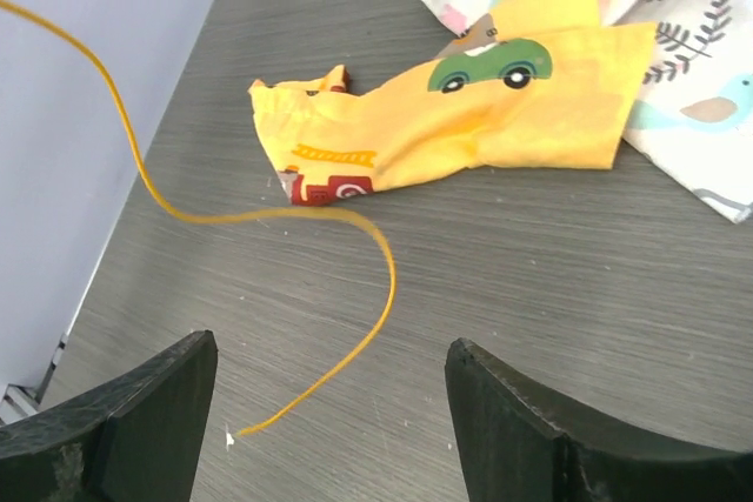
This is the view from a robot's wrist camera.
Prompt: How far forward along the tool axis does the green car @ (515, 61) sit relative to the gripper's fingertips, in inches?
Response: 10.4 inches

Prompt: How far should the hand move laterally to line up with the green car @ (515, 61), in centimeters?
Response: 12.7 centimeters right

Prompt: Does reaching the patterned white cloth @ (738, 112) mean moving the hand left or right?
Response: right

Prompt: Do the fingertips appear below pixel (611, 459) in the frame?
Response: no

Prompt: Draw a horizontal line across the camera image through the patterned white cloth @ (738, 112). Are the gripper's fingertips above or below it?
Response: below

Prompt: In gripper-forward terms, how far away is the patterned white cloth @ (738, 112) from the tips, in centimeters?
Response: 17.7 centimeters

